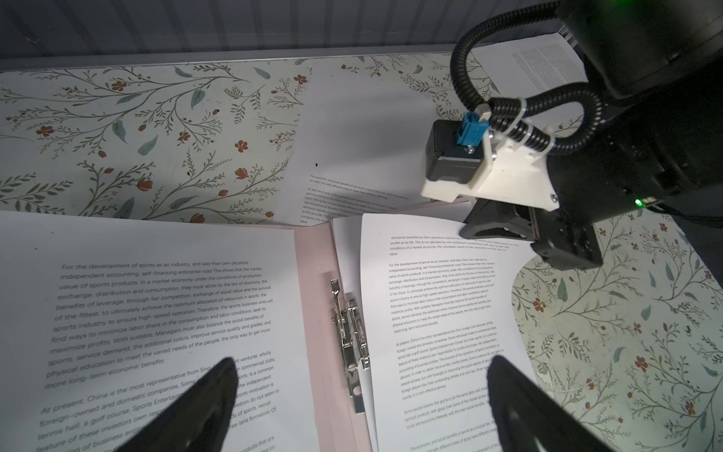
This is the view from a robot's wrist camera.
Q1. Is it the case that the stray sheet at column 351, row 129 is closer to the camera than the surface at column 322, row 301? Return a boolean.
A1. false

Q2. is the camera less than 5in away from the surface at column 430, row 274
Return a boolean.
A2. false

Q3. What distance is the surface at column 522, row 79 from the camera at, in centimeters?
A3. 52.3cm

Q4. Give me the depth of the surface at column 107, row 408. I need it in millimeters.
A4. 172mm

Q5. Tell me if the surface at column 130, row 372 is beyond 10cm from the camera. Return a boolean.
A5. true

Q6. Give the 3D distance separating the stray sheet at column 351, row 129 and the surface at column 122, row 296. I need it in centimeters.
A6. 32.0cm

